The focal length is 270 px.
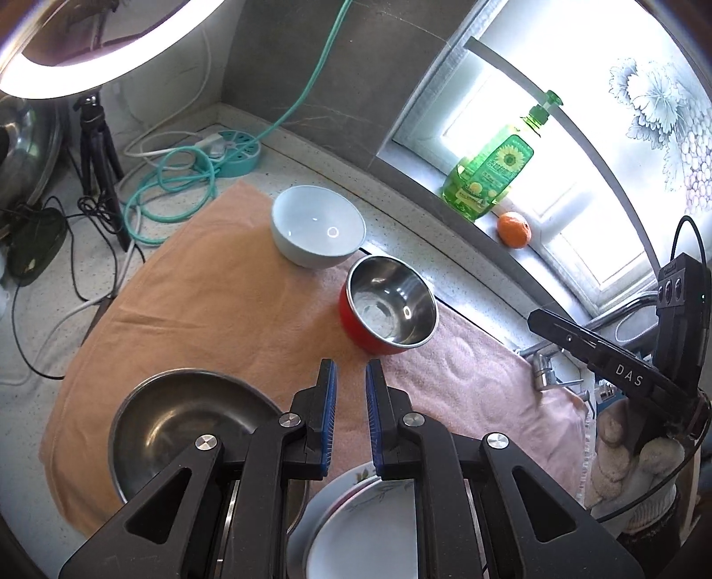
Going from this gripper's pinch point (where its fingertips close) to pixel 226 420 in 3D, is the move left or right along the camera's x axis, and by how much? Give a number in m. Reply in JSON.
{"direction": "left", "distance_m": 0.094}

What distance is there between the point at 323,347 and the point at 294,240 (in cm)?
12.5

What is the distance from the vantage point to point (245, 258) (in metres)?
0.29

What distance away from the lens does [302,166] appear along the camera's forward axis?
472mm

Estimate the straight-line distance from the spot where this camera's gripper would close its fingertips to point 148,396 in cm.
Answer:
14.5

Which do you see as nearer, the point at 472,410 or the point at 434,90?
the point at 472,410

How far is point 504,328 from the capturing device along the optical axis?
0.49 meters

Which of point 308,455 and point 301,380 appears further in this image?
point 301,380

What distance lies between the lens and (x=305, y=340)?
27.8cm

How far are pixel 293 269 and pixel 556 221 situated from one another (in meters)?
0.57

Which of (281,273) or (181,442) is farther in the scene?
(281,273)

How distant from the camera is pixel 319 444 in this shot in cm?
7.0

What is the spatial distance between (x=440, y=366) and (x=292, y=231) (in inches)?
9.76

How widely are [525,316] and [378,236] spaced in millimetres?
388

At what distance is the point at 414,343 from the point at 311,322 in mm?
111

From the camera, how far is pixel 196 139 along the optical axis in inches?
15.86

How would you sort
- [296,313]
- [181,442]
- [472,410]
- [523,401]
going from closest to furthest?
[181,442] < [296,313] < [472,410] < [523,401]

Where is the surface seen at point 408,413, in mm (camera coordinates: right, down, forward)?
(18, 38, 80)

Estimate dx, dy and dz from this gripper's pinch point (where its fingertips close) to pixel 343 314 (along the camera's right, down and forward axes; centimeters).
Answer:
(-0.7, -1.6, 14.4)

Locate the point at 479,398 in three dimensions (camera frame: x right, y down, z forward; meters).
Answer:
(0.178, 0.143, 0.332)

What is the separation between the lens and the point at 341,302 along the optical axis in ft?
0.91

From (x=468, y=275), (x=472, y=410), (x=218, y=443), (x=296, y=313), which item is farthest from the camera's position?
(x=468, y=275)

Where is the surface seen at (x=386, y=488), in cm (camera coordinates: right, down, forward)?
(3.2, 17.3, 20.0)

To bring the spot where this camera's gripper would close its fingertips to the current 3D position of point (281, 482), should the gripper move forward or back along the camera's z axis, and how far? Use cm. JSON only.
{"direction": "back", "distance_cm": 7.7}

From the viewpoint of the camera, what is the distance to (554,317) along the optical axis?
0.527ft

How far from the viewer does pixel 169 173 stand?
1.055 feet

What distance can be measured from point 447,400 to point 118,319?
38.3cm
